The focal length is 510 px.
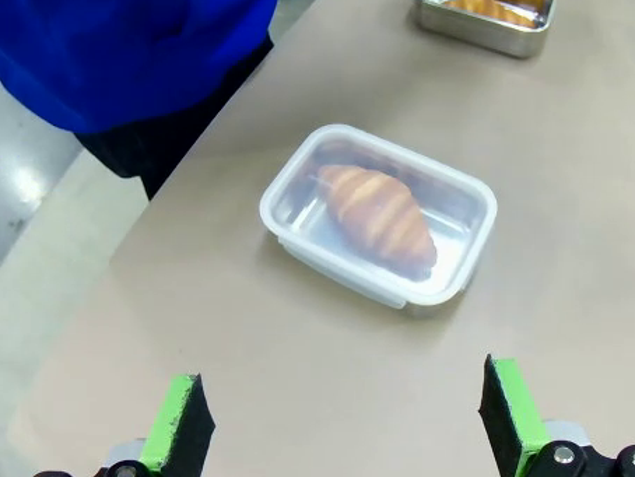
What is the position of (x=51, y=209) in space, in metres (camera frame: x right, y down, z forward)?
(-0.994, -0.106, 1.717)

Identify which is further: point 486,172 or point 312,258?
point 486,172

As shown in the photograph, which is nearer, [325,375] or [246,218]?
[325,375]

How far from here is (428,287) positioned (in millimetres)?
442

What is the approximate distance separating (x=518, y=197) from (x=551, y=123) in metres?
0.121

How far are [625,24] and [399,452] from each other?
2.224 ft

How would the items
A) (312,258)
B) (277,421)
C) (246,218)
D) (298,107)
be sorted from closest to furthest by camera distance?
1. (277,421)
2. (312,258)
3. (246,218)
4. (298,107)

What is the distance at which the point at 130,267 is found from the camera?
1.631 ft

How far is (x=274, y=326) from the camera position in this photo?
453mm

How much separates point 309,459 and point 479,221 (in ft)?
0.854

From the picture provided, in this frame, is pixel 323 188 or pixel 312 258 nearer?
pixel 312 258

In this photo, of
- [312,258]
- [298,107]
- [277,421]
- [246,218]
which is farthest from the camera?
[298,107]

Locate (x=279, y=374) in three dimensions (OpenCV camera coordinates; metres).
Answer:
(-0.034, 0.118, 0.431)

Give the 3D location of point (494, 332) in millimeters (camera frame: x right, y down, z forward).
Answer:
(157, 84, 429)

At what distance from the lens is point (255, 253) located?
49.1 centimetres

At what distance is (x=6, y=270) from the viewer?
161.8 cm

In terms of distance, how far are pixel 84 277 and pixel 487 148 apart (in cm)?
142.7

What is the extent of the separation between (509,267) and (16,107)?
232.5 cm

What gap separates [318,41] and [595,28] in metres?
0.404

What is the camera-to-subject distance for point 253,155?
1.807ft

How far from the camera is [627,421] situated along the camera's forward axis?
1.220ft

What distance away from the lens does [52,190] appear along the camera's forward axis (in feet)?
5.772

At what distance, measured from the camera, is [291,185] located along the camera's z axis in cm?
48.3
